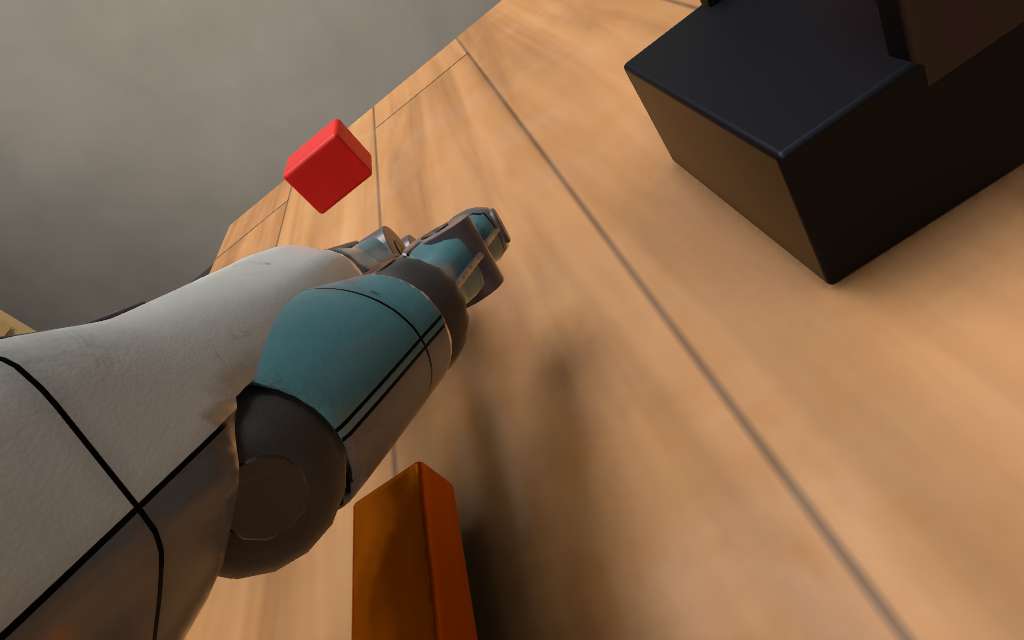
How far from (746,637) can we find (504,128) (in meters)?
0.344

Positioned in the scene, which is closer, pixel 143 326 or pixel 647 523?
pixel 143 326

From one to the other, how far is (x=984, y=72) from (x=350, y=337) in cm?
16.1

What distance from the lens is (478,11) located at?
191.4 centimetres

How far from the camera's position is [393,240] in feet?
0.702

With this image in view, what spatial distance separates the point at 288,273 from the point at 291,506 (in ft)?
0.172

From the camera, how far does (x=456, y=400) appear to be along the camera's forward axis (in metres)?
0.244

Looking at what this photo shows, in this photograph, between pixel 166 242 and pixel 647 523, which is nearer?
pixel 647 523

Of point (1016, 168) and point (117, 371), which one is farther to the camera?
point (1016, 168)

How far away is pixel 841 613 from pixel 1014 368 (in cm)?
6.7

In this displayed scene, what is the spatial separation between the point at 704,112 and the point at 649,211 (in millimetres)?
73

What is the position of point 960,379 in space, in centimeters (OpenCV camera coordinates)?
(10.4, 1.4, 13.9)

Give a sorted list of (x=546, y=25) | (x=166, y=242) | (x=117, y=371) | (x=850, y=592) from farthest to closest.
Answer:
(x=166, y=242), (x=546, y=25), (x=850, y=592), (x=117, y=371)

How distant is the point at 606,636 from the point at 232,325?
11.5cm

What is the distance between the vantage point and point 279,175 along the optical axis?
81.48 inches

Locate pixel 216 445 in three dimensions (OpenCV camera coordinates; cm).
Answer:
(-4.0, 1.7, 8.2)

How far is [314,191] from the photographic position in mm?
290

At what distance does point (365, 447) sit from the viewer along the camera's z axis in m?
0.103

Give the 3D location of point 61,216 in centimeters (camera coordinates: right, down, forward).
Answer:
(-149.8, -34.4, 199.9)

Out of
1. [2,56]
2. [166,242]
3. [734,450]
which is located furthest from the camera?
[166,242]

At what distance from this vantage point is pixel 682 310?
20.4cm

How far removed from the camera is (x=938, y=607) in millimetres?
115

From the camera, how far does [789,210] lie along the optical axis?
0.164 metres
